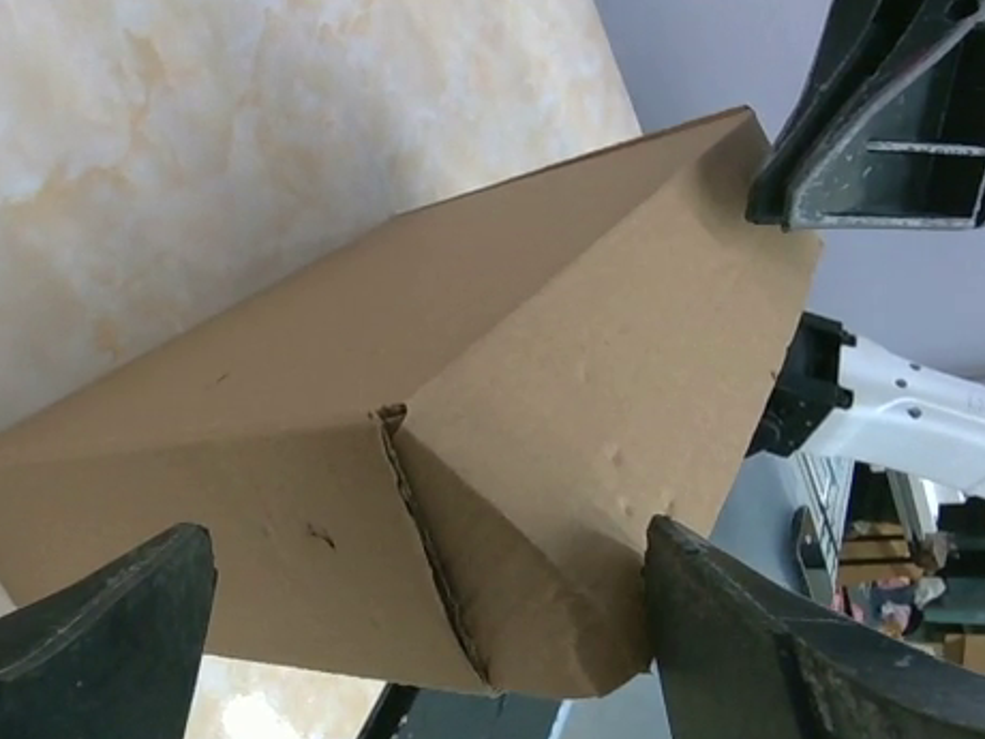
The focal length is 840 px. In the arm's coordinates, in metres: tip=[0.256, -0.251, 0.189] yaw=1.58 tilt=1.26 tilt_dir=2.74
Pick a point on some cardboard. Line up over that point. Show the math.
Cardboard: at (429, 442)
Where the gripper would land: (423, 541)
Error right in the image: about -0.009 m
Error up in the image: about 0.015 m
Image right, in the arm's axes = (cos(yaw), sin(yaw)) = (cos(1.58), sin(1.58)) = (-0.009, 1.000)
Image up, in the arm's axes = (-sin(yaw), cos(yaw)) = (-1.000, -0.009)
Move = error right * image right + error up * image up = -0.009 * (-0.009, 1.000) + 0.015 * (-1.000, -0.009) = (-0.015, -0.009) m
Goal = tip + move = (0.256, -0.251) + (-0.015, -0.009) = (0.241, -0.260) m
Length of the move = sqrt((-0.015)^2 + (-0.009)^2) = 0.017 m
Lined up before the move (within 0.02 m)? 0.017 < 0.02, so yes
